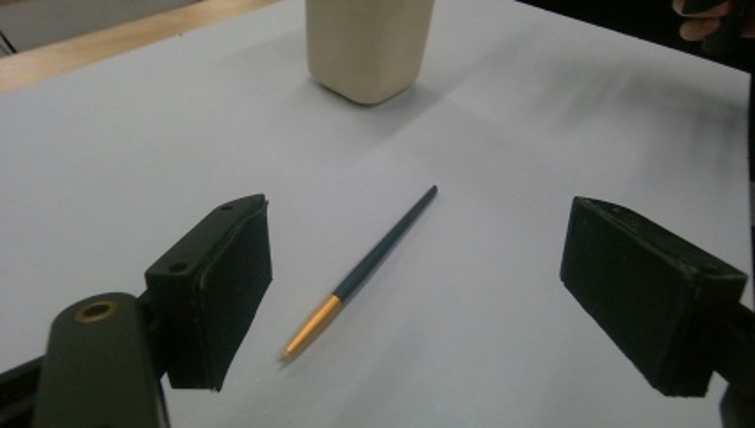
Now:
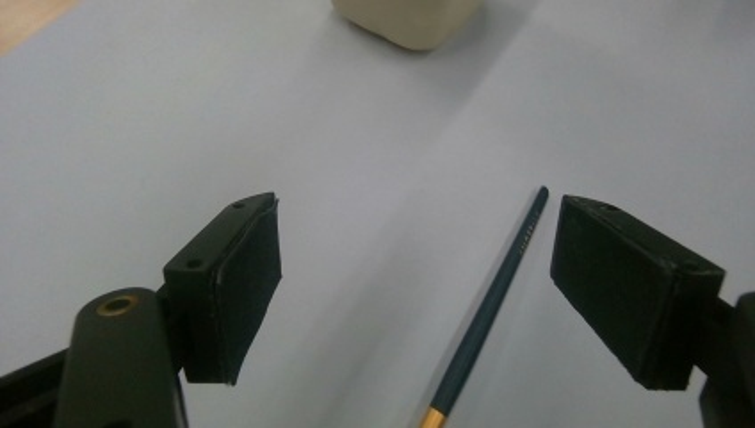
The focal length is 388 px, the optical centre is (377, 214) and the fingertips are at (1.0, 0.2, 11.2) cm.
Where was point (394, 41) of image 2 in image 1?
[348, 97]
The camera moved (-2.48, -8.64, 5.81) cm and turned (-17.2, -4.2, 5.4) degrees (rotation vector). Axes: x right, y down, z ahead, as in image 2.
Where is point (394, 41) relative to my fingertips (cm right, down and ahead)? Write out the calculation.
Match in image 1: (348, 97)
Lens distortion: small
Corrected for the turn = (348, 97) rotated by (17.2, 4.2, -5.4) degrees = (356, -44)
Disparity in y = -44 - 41 = -85 px
Pixels from centre = -44 - 214 = -258 px
Depth = (focal length · move down - pixels from centre · move ahead) / disparity = (388 · (-8.64) - (-258) · 5.81) / (-85) = (-3352.32 - (-1498.98)) / (-85) = -1853.34 / (-85) = 21.8 cm
Right of the camera = (x - centre x) · depth / focal length = (394 - 377) · 21.8 / 388 = 1.0 cm
Down from the camera = (y - centre y) · depth / focal length = (41 - 214) · 21.8 / 388 = -9.7 cm
Offset = (right, down, depth) - fingertips = (1.0, -9.7, 21.8) - (1.0, 0.2, 11.2) = (0.0, -9.9, 10.6) cm
Is that point where the fingertips would close? no
